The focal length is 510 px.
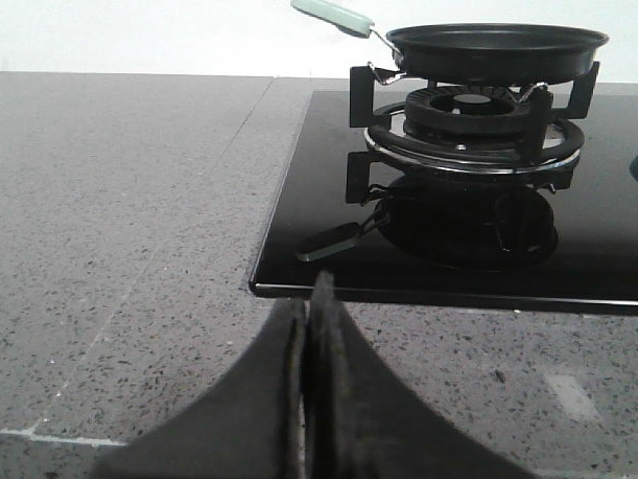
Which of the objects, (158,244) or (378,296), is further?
(158,244)

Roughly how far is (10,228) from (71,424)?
178 mm

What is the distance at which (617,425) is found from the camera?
0.184m

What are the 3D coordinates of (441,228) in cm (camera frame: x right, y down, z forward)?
(7.3, -0.7, 30.5)

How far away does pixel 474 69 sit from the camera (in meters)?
0.344

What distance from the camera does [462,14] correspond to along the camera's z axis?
65.1 centimetres

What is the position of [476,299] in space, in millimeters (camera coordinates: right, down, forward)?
(75, 28, 245)

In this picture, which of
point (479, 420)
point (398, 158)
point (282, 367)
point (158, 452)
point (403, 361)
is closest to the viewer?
point (158, 452)

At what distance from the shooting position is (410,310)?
24.0cm

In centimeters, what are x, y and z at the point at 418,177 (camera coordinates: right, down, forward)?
(7.2, -4.5, 37.2)

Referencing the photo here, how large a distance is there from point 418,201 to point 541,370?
0.153m

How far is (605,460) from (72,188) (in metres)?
0.348

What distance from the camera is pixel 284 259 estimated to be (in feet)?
0.895

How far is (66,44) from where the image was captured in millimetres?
701

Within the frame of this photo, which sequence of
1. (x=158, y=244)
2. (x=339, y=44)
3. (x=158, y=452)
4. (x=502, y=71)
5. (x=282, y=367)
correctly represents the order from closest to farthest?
1. (x=158, y=452)
2. (x=282, y=367)
3. (x=158, y=244)
4. (x=502, y=71)
5. (x=339, y=44)

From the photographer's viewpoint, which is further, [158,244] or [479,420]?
[158,244]

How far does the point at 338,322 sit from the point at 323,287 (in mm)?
21

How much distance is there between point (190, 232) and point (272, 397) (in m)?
0.242

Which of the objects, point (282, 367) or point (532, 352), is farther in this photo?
point (532, 352)

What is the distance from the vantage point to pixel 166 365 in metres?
0.208

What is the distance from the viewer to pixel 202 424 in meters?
0.067

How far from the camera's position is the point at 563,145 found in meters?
0.400

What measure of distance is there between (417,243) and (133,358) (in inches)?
6.29
